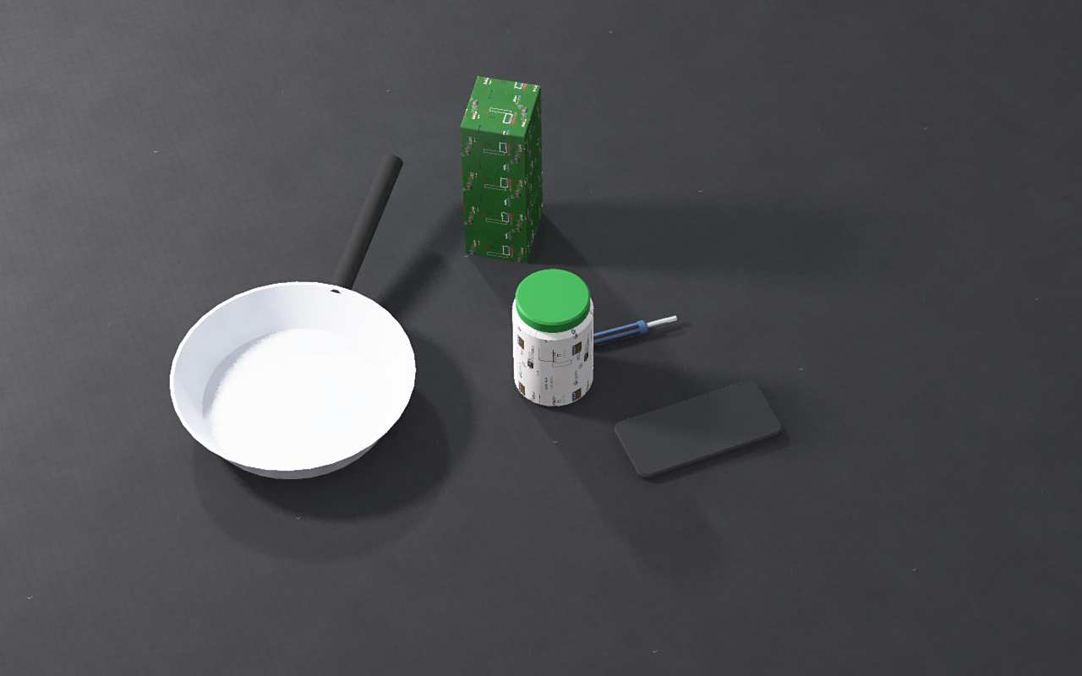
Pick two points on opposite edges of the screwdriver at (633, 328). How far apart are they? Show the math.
Physical span ≈ 9.0 cm
Endpoints: (593, 339), (677, 317)
Apparent span = √((677 − 593)² + (339 − 317)²) = 87 px
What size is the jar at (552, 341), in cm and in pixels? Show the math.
Physical span ≈ 13.9 cm
Endpoints: (552, 269), (552, 406)
Apparent span = 406 − 269 = 137 px
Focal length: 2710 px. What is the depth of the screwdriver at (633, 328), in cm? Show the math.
Distance from the camera = focal length × physical span / apparent span = 2710 × 9.0 / 87 = 280.3 cm
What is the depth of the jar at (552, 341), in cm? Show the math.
Distance from the camera = focal length × physical span / apparent span = 2710 × 13.9 / 137 = 275.0 cm
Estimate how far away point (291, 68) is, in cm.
299.4
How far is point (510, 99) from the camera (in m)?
2.70
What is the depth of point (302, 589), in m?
2.54
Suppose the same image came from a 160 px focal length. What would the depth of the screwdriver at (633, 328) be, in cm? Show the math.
Distance from the camera = focal length × physical span / apparent span = 160 × 9.0 / 87 = 16.6 cm
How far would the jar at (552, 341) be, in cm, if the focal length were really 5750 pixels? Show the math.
Distance from the camera = focal length × physical span / apparent span = 5750 × 13.9 / 137 = 583.4 cm
